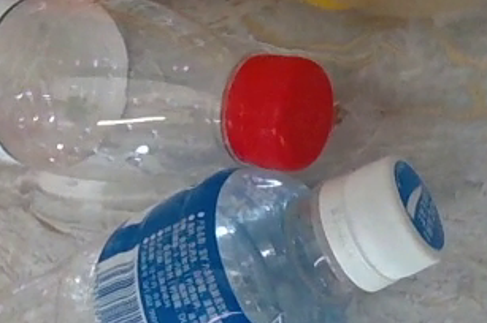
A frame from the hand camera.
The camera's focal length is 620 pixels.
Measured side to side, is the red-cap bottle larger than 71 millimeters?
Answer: nope
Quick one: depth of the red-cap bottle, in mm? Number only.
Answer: 161
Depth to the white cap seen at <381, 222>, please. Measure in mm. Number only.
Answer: 146
